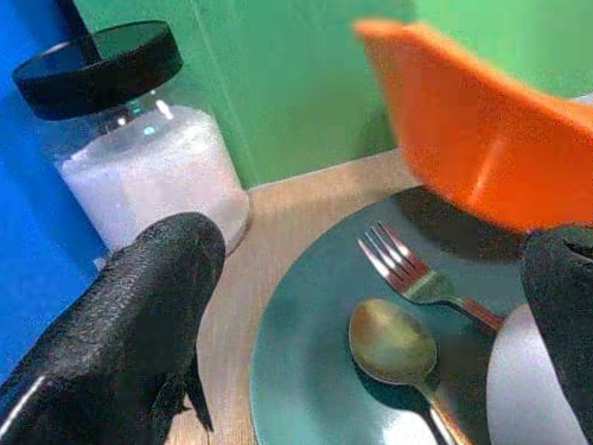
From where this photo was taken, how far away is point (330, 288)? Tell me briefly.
Looks like 26.6 cm.
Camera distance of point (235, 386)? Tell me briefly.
It's about 25.7 cm away.
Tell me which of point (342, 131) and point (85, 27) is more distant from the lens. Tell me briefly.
Looks like point (342, 131).
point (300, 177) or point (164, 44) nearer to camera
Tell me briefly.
Point (164, 44) is nearer the lens.
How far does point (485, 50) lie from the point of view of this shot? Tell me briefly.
It's roughly 36.9 cm from the lens.
